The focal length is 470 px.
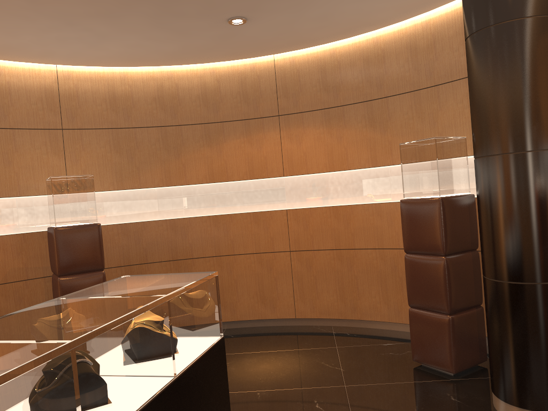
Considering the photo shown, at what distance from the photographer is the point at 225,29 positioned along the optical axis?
4695 mm

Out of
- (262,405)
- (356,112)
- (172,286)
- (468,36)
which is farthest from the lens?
(356,112)

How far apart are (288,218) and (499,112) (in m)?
3.11

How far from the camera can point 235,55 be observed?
18.3ft

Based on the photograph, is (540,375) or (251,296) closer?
(540,375)

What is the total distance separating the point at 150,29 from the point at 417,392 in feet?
13.1

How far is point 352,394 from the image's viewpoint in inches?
149

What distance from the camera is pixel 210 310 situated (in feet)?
8.42

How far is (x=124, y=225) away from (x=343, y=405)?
342 cm

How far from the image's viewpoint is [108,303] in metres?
2.05

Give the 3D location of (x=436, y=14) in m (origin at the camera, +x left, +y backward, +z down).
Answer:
(-1.62, -4.72, -1.90)

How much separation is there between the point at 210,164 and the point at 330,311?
2334mm

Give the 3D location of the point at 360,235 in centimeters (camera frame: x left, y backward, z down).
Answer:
(-100, -546, 34)

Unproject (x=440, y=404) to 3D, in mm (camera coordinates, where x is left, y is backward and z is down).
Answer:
(-1217, -3475, 1460)

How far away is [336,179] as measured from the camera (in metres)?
5.57

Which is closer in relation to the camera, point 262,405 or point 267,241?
point 262,405

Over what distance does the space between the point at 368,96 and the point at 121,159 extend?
3011 millimetres

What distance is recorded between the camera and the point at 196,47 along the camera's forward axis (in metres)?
5.19

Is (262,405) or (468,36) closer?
(468,36)

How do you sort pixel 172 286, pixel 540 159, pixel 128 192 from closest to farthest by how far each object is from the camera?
pixel 172 286, pixel 540 159, pixel 128 192

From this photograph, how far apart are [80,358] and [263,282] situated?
4.45 metres

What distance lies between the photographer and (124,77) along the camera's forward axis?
18.9 feet

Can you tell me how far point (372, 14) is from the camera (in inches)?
183
